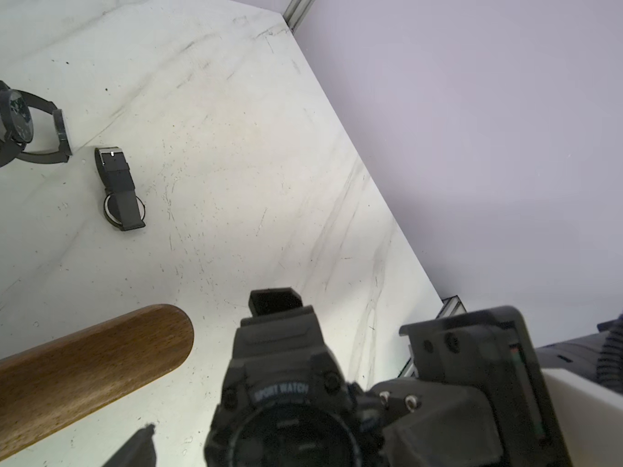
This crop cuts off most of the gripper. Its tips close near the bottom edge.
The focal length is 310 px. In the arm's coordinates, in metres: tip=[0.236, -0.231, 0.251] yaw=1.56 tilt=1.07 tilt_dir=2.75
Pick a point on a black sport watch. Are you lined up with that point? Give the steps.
Black sport watch: at (2, 100)
Spot straight below the gripper: (278, 445)
Offset right in the picture ≈ -0.157 m
Offset up in the picture ≈ 0.235 m
Picture right, in the arm's axes = (cos(yaw), sin(yaw)) = (cos(1.56), sin(1.56)) = (0.011, 1.000)
Picture up, in the arm's axes = (-sin(yaw), cos(yaw)) = (-1.000, 0.011)
Move = offset right × picture right + offset up × picture up = -0.157 × (0.011, 1.000) + 0.235 × (-1.000, 0.011) = (-0.237, -0.154) m
New position = tip + move = (0.236, -0.231) + (-0.237, -0.154) = (-0.001, -0.385) m
Distance to move = √((-0.237)² + (-0.154)²) = 0.283 m
Lined up (within 0.02 m)? 0.283 ≥ 0.02, so no
